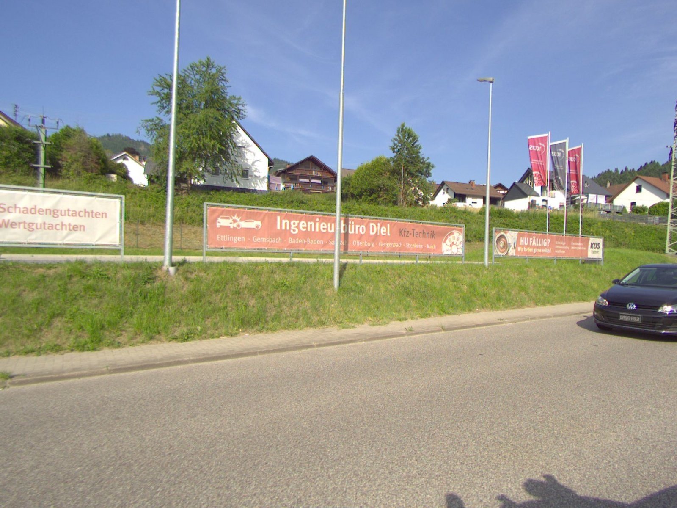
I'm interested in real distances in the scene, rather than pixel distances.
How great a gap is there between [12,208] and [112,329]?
278cm

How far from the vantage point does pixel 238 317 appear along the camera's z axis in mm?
7668

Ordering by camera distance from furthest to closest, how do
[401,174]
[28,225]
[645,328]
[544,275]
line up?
[401,174], [544,275], [645,328], [28,225]

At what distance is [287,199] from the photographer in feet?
146

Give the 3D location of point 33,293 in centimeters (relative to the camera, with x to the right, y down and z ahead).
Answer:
(-484, 60, 665)

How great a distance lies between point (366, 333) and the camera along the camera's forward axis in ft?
25.3

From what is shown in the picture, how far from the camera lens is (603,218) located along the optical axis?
5705cm

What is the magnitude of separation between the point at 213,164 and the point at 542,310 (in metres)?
38.7

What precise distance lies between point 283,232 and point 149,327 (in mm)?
3950

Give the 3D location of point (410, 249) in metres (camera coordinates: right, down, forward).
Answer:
(2.15, -0.14, 12.37)

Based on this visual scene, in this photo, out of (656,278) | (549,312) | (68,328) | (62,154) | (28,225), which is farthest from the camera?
(62,154)

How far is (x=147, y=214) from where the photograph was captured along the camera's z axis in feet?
124

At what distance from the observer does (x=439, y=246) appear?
516 inches

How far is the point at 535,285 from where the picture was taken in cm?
1331

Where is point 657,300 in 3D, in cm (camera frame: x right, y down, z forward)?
(597, 84, 773)

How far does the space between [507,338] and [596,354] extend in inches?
56.9

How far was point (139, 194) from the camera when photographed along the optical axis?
40733 millimetres

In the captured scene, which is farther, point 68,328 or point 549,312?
point 549,312

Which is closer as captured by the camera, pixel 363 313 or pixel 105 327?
pixel 105 327

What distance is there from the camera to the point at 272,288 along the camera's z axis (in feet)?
28.5

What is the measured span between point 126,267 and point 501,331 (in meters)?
7.31

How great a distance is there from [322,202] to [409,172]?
1536 cm
